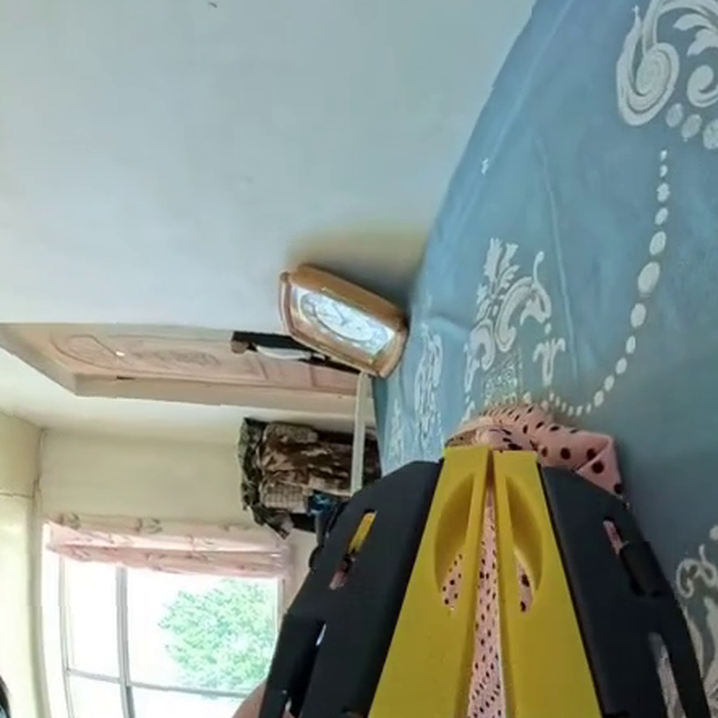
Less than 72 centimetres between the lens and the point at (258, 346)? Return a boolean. False
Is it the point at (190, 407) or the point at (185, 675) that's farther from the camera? The point at (185, 675).
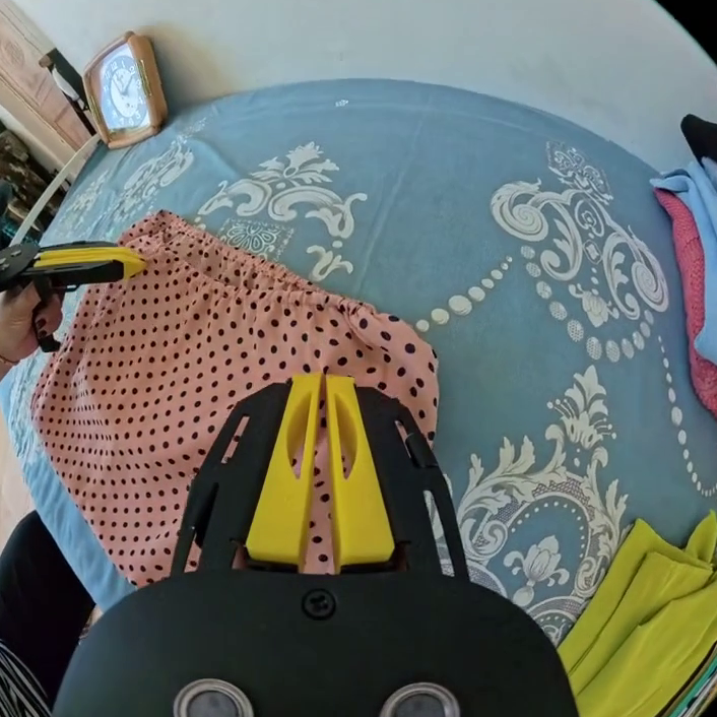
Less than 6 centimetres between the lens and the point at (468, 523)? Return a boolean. False
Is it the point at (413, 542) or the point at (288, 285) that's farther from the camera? The point at (288, 285).
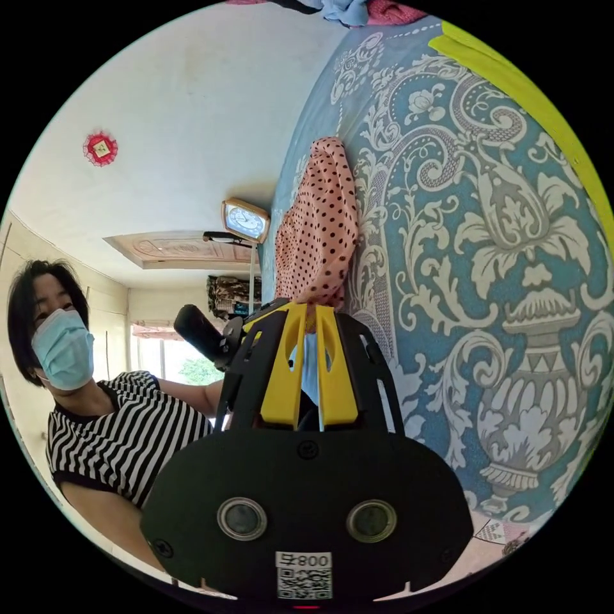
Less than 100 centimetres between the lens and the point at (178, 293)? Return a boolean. False
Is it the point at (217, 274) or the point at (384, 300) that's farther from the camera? The point at (217, 274).
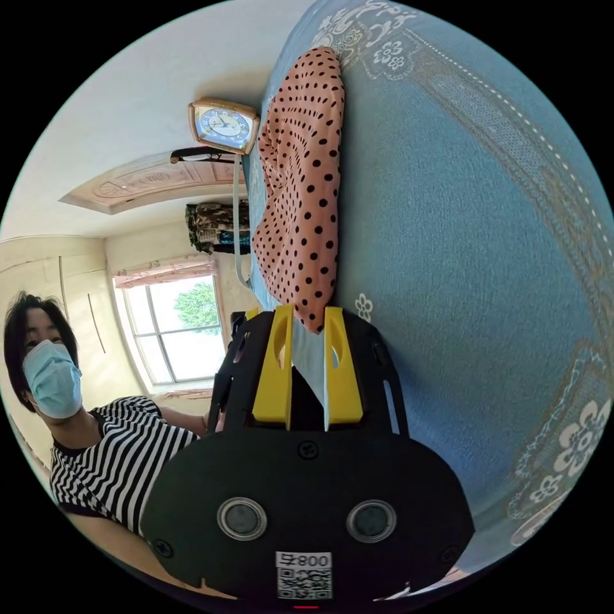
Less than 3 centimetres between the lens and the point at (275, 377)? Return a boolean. False
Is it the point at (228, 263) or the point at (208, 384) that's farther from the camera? The point at (208, 384).
